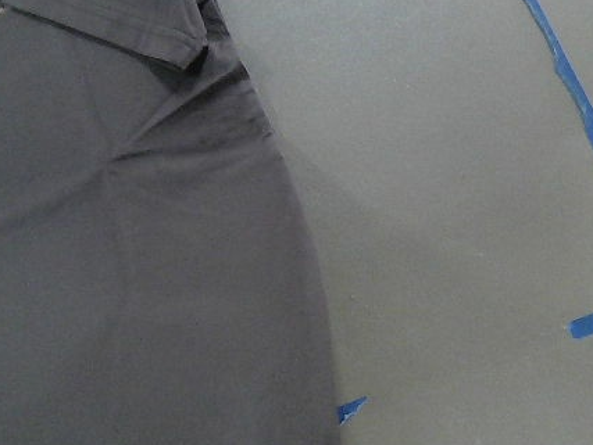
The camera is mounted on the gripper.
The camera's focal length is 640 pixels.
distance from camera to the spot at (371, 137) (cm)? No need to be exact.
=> approximately 39 cm
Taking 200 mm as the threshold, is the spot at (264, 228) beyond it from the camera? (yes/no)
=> yes
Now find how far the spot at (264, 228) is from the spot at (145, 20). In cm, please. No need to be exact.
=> approximately 16 cm
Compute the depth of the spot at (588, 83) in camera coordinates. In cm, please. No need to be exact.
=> approximately 37 cm
